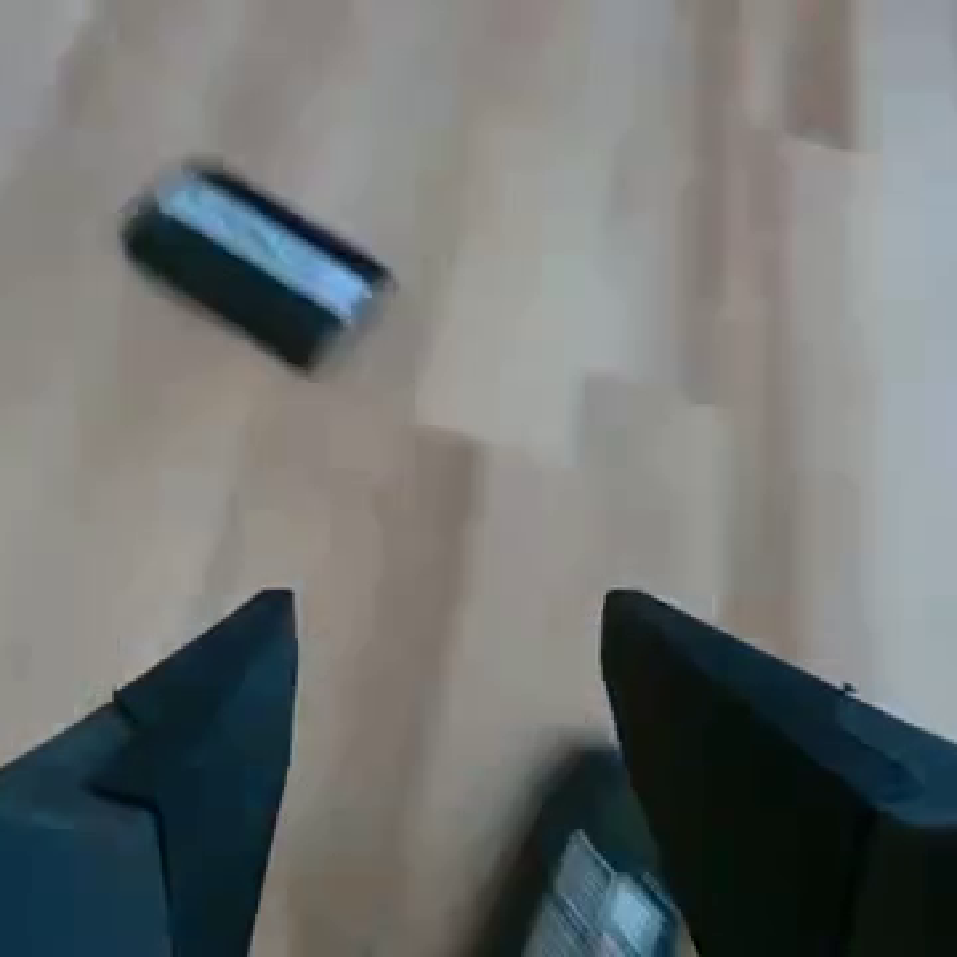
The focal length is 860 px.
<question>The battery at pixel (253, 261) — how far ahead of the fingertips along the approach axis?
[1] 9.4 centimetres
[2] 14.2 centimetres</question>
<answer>2</answer>
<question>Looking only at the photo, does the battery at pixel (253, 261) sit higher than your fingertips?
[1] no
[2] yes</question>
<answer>2</answer>
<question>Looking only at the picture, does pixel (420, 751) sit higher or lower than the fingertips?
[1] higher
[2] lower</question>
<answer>2</answer>
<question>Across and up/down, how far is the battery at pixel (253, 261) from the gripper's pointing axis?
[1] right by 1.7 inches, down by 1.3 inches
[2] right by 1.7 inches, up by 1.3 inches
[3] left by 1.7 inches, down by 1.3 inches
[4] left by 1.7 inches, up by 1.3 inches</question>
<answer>4</answer>
